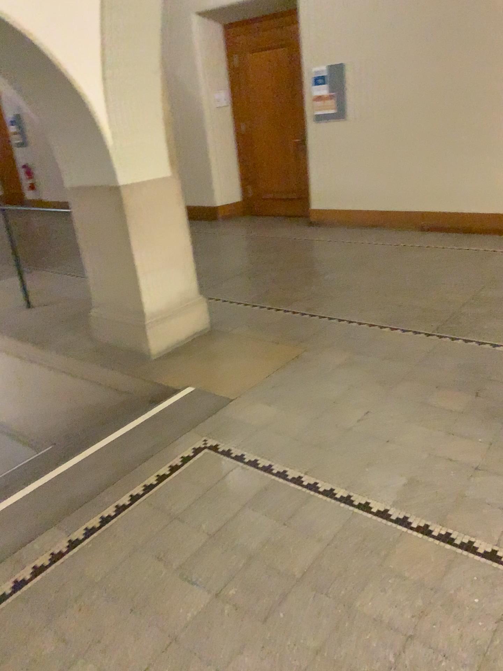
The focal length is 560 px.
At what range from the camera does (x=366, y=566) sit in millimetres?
1924

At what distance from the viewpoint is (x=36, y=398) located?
4.66 m

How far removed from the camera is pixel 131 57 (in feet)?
10.6

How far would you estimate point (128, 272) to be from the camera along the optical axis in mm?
3615

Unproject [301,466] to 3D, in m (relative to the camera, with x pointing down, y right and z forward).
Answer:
(0.62, 0.23, 2.50)

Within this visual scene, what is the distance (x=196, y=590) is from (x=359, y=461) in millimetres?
932

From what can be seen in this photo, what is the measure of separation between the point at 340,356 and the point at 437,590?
1808 mm

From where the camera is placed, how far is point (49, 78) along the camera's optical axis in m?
3.09

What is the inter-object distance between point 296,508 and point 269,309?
7.74 ft

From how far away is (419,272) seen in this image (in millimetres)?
4934

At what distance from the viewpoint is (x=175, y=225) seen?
382 cm

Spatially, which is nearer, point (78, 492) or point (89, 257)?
point (78, 492)

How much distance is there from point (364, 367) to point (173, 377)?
1.18 meters

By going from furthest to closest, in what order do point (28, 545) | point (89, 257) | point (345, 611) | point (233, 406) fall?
point (89, 257)
point (233, 406)
point (28, 545)
point (345, 611)

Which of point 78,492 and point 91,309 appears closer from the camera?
point 78,492

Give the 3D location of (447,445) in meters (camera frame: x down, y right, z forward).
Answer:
(0.53, 0.89, 2.51)

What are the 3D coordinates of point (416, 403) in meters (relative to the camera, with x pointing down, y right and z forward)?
(0.39, 0.86, 2.88)

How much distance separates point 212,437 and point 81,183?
1.88 meters

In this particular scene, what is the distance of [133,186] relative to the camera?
136 inches

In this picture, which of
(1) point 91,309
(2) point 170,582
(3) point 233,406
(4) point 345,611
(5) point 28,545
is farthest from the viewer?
(1) point 91,309

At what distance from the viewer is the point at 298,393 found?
10.2ft

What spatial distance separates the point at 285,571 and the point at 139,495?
0.79 metres
